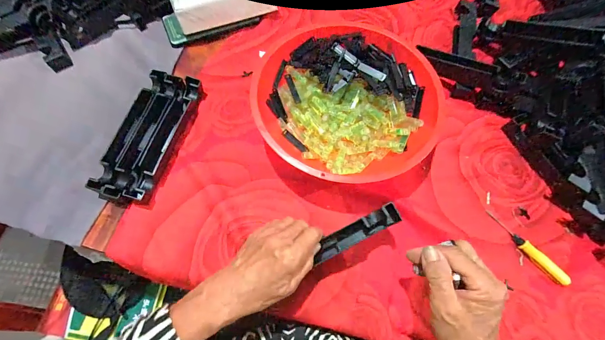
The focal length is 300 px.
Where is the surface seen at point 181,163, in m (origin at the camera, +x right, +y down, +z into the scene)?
(-0.172, -0.010, 0.422)

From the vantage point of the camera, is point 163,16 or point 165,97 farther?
point 163,16

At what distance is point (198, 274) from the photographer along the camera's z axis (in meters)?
0.368

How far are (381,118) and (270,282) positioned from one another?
0.275 meters

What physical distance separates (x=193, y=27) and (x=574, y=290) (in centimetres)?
65.9

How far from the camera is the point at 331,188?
1.377 feet

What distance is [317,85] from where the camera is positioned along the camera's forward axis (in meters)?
0.428

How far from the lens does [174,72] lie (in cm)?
47.9

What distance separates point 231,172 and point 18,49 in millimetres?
435

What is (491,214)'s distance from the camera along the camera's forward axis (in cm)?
41.3

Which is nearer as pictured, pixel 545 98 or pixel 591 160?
pixel 591 160

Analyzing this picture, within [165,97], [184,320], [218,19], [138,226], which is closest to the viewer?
[184,320]

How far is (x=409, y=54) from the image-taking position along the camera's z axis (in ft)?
1.408

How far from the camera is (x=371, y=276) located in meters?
0.376

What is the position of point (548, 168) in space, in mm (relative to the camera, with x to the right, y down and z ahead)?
(351, -2, 423)

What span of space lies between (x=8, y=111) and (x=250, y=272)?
0.463m

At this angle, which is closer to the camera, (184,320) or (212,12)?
(184,320)

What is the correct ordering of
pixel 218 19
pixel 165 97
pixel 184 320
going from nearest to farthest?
pixel 184 320, pixel 165 97, pixel 218 19

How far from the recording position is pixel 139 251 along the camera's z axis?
37.8 centimetres

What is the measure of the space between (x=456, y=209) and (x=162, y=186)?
407mm

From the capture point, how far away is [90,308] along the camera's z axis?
729mm

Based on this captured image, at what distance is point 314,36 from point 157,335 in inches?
16.08

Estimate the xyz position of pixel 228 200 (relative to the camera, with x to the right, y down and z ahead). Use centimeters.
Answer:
(-9.8, 4.0, 39.5)
